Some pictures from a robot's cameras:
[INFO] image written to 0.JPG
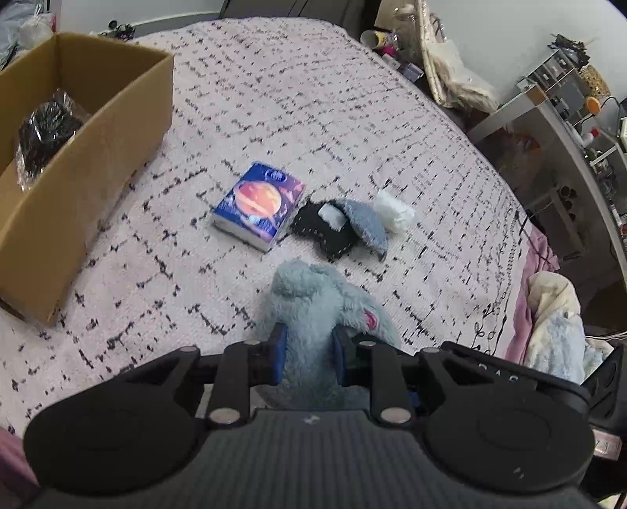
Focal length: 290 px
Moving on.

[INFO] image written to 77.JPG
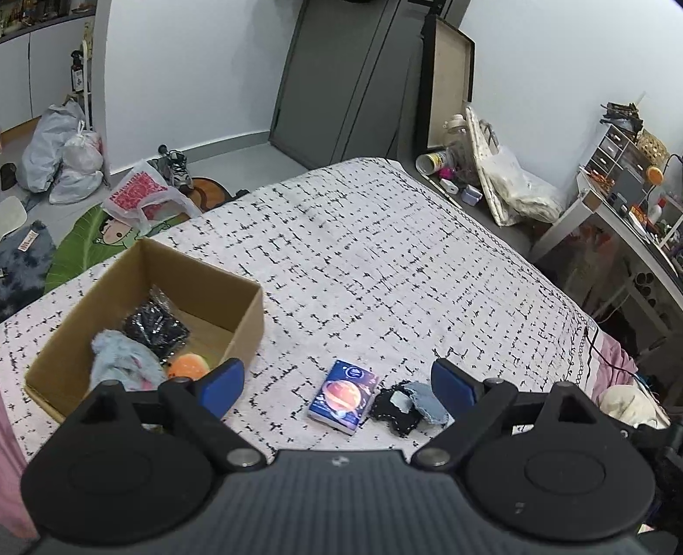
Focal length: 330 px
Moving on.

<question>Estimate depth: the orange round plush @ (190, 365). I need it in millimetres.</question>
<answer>279</answer>
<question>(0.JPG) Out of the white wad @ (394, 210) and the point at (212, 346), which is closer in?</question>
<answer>point at (212, 346)</answer>
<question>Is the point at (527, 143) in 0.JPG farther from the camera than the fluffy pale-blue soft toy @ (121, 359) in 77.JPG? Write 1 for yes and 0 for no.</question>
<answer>1</answer>
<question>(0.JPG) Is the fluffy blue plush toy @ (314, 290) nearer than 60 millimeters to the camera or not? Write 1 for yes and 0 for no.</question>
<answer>0</answer>
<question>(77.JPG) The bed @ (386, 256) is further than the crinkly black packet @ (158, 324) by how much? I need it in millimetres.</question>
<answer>228</answer>
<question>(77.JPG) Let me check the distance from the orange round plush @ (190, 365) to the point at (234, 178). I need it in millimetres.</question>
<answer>1277</answer>
